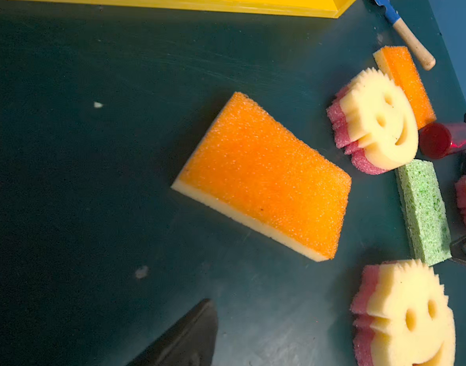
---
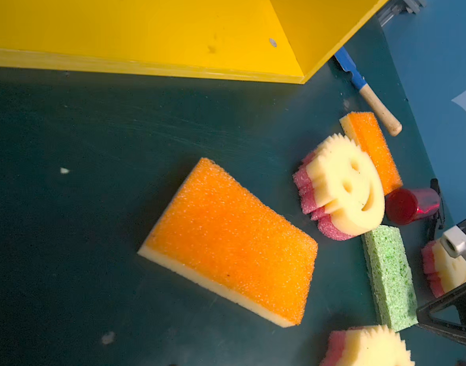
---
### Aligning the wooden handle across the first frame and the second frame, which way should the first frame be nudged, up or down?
down

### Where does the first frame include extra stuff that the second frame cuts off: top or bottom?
bottom

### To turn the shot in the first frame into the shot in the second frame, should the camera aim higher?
yes

